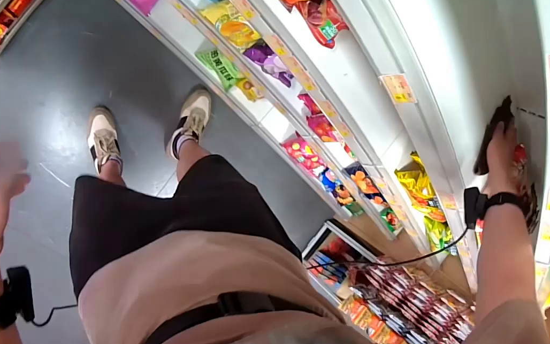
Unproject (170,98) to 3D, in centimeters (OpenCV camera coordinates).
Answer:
(-37.1, -26.7, 111.8)

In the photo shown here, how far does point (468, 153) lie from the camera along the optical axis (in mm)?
528

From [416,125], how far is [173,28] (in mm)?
813

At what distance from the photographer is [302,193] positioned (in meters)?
1.641

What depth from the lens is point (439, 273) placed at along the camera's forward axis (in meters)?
1.205

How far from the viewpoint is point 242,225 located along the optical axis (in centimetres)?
60.0

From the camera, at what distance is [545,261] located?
39.7 cm

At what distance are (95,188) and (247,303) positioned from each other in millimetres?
510

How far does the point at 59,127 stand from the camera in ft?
3.139

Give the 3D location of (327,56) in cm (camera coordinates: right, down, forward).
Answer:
(9.9, -22.5, 60.4)

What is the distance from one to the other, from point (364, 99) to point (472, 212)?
34.1 centimetres

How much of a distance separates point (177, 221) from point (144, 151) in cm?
69.4

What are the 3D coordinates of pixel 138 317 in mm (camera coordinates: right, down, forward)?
(-153, 157, 316)

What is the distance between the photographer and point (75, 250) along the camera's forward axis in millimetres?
518

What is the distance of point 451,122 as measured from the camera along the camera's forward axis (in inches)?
17.91

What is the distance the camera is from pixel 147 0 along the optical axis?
807 mm
